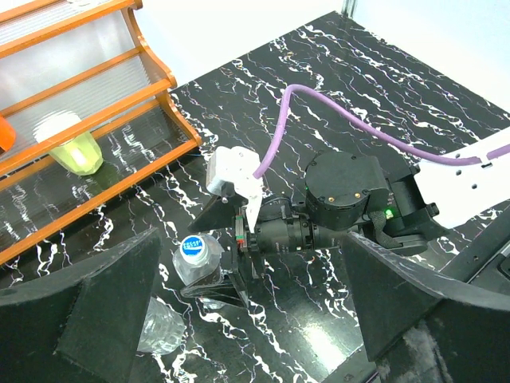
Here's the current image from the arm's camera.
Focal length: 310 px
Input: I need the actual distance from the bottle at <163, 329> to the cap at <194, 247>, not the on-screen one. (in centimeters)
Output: About 12.9 cm
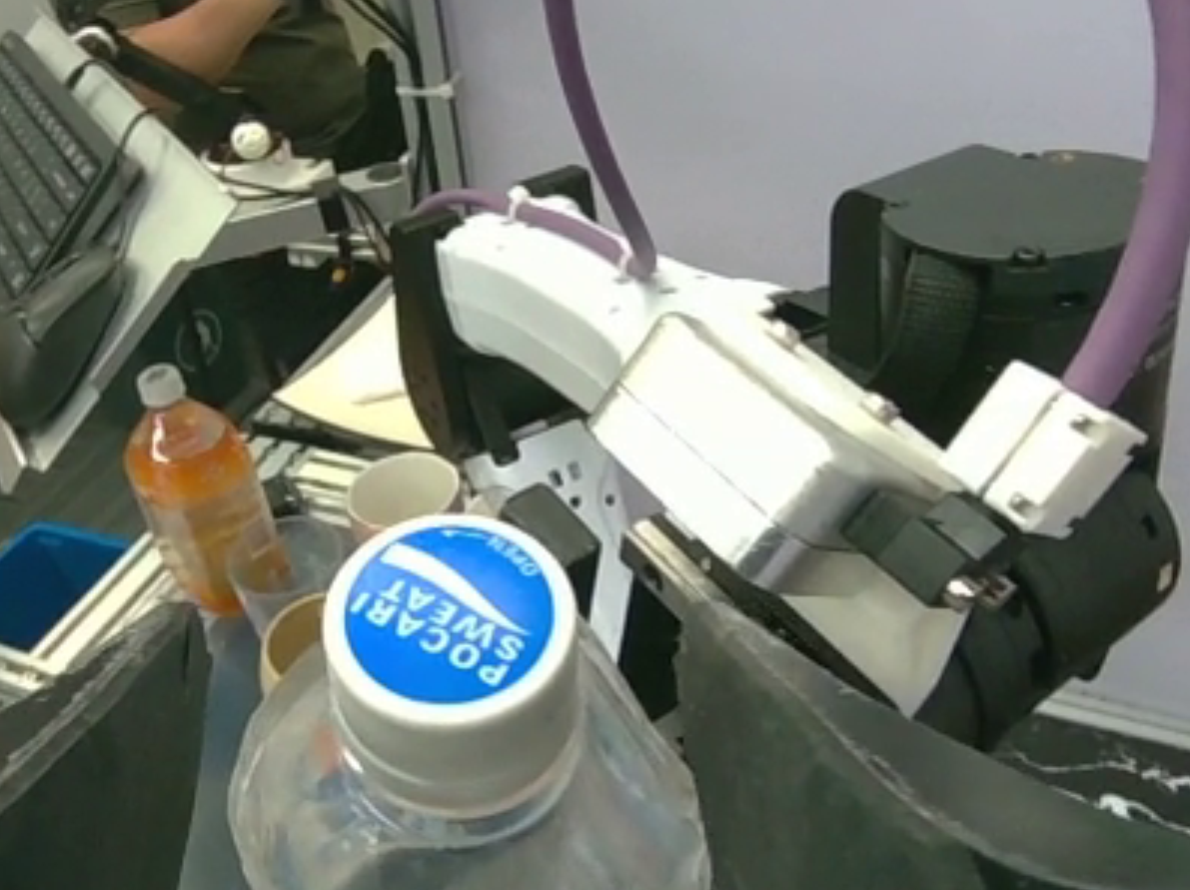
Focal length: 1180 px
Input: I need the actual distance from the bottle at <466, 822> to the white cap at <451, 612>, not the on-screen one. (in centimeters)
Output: About 2.7 cm
